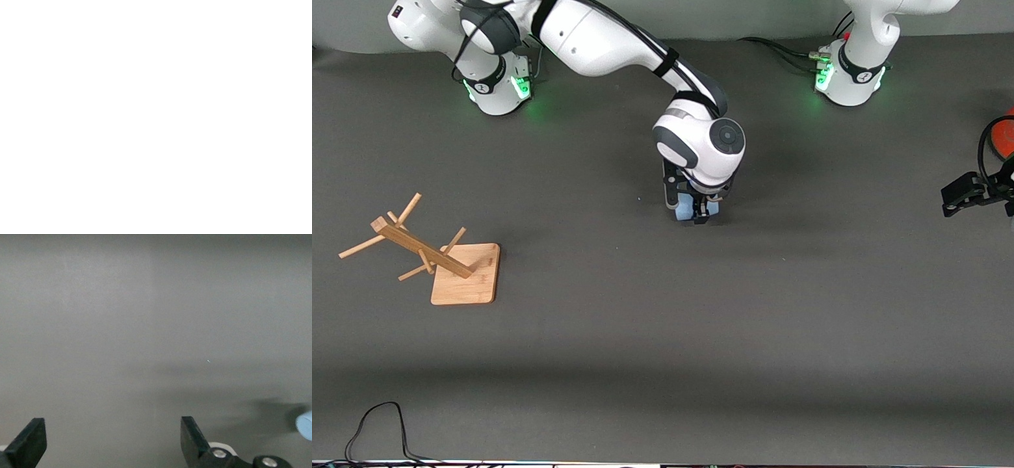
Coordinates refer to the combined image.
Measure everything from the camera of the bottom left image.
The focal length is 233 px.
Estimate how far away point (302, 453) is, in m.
0.600
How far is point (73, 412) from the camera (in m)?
0.605
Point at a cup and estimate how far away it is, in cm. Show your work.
Location: (308, 424)
Endpoints: (306, 412), (306, 439)
Apparent span = 439 - 412 = 27 px
Actual span: about 5.8 cm
Distance = focal length * actual span / apparent span = 233 * 5.8 / 27 = 50.1 cm
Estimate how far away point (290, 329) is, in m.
0.559
